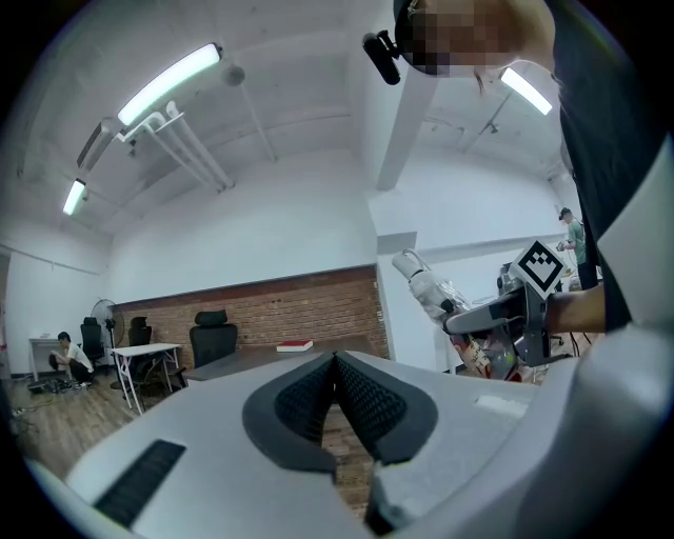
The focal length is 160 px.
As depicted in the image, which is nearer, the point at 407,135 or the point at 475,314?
the point at 475,314

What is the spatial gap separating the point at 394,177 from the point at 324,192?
807 mm

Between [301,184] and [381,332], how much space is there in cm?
196.1

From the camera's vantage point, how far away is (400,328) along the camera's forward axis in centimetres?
140.0

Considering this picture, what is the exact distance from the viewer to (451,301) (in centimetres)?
21.5

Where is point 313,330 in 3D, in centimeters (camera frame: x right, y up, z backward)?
(-24.4, -62.7, -162.1)

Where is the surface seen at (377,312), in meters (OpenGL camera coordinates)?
(0.438, -0.439, -1.638)

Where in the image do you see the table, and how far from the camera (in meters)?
(242, 364), 0.939 meters

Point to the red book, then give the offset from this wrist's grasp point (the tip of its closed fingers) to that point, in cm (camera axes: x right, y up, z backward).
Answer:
(294, 344), offset (-35.8, -56.4, -112.9)

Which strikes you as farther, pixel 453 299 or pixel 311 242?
pixel 311 242

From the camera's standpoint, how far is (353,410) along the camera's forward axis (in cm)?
7.9

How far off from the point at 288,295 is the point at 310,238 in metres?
0.667

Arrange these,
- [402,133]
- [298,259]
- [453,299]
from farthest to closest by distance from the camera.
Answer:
[298,259] → [402,133] → [453,299]

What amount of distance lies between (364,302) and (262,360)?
1.108 meters

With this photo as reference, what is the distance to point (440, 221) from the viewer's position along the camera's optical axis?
5.333ft

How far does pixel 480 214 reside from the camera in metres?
1.642

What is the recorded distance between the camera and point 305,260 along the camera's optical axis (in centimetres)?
162.4

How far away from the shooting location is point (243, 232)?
1718mm

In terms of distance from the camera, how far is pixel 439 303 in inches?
8.88

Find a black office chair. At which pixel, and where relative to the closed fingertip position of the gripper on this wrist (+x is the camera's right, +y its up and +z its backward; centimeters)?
(211, 332), offset (-132.7, -59.3, -125.7)
